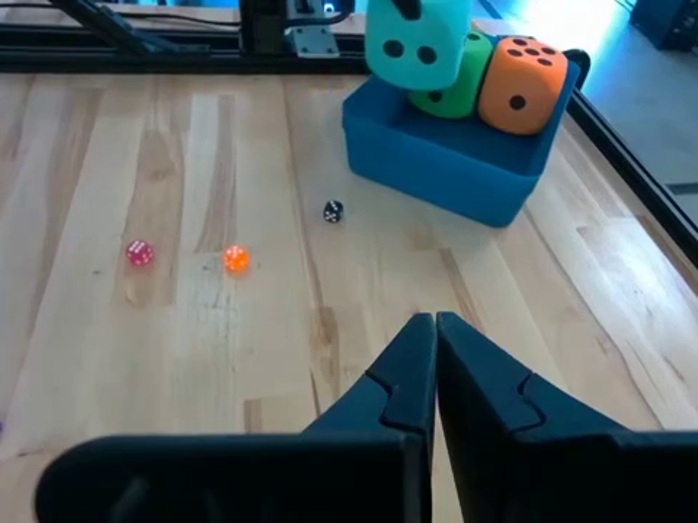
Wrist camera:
Suppose a caption reads 'the orange die at (525, 77) appears on the right side of the teal die at (416, 28)'. Is the caption correct? yes
Counting the small red die at (141, 253) and the teal die at (416, 28), how many lie further right in the image than the teal die at (416, 28): none or one? none
From which side of the photo should a sideways-moving cover start so that the orange die at (525, 77) stays visible longer than the small red die at (141, 253), left or right? left
